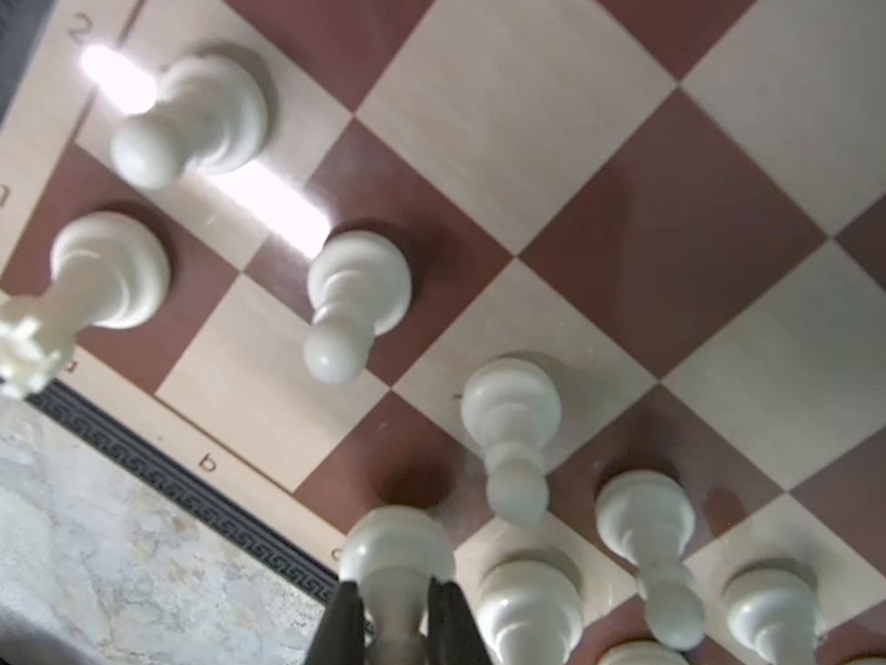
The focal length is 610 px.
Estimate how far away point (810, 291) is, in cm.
8.9
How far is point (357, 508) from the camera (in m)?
0.116
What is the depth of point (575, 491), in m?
0.108
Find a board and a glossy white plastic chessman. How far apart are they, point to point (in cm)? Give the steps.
Board: pixel (634, 38), depth: about 7.9 cm
Glossy white plastic chessman: pixel (108, 288), depth: about 9.0 cm
Offset across the image: about 7.9 cm
Depth offset = 9.0 - 7.9 = 1.1 cm
Total distance = sqrt(offset across the image^2 + depth offset^2) = sqrt(7.9^2 + 1.1^2) = 8.0 cm
